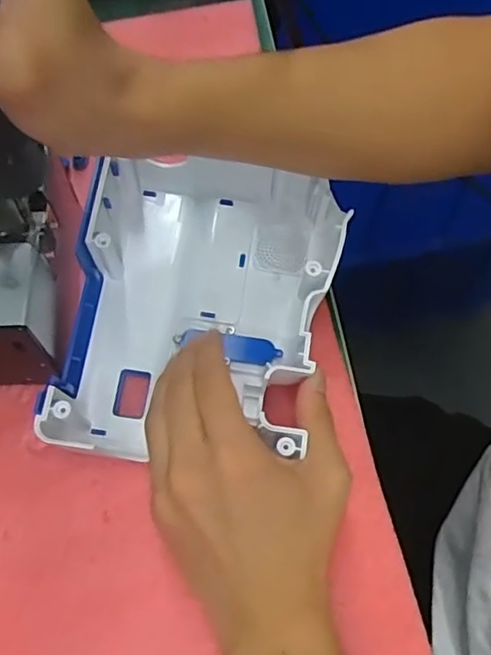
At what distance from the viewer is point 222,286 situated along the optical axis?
0.343 metres

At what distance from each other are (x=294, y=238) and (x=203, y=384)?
126 millimetres

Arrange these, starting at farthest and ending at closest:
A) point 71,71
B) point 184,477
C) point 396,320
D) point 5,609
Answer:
point 396,320 → point 5,609 → point 184,477 → point 71,71

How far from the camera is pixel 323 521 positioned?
0.867 ft

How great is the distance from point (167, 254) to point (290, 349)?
3.82 inches

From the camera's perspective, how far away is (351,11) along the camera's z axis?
0.893m

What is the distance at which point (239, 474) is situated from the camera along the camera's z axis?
250mm

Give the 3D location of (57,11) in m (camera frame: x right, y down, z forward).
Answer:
(-0.061, -0.102, 0.189)

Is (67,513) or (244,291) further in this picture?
(244,291)

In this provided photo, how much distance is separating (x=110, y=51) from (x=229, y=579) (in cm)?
21.8

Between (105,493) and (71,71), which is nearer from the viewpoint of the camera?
(71,71)

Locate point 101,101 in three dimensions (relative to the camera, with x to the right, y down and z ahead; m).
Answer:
(-0.052, -0.082, 0.211)

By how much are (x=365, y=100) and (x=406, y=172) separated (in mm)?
58

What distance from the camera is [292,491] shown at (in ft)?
0.847

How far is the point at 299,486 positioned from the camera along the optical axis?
0.259m

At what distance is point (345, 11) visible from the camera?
0.892 m

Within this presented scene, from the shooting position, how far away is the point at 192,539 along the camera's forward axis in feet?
0.829

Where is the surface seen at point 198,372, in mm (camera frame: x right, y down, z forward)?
(-23, 22, 272)

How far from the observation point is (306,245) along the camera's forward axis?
1.144ft

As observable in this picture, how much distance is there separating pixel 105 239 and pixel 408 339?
1020 mm

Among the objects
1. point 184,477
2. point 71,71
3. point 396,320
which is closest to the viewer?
point 71,71

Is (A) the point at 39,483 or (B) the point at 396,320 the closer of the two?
(A) the point at 39,483

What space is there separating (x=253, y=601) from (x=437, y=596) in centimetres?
25.7
